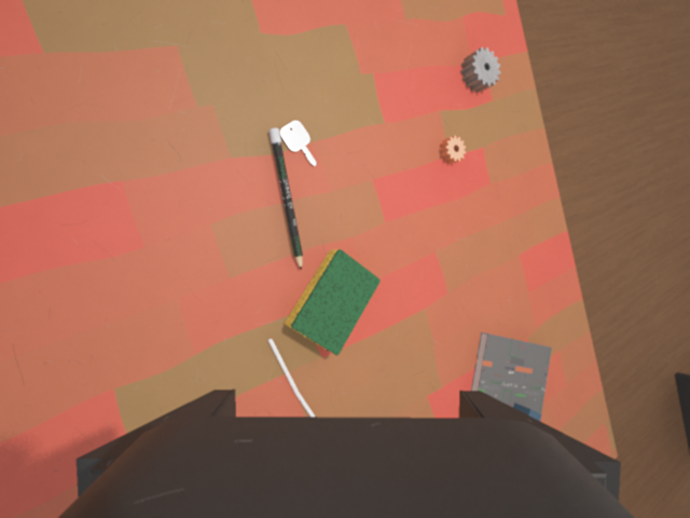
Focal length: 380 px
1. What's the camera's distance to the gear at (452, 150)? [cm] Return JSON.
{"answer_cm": 48.2}
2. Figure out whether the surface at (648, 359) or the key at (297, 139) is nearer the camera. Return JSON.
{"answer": "key at (297, 139)"}
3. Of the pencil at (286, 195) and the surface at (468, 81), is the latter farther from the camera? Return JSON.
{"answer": true}
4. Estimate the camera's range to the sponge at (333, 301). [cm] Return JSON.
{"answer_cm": 39.6}
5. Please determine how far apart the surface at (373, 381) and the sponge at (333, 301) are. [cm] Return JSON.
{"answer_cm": 12.2}
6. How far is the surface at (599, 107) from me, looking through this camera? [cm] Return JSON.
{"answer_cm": 195.5}
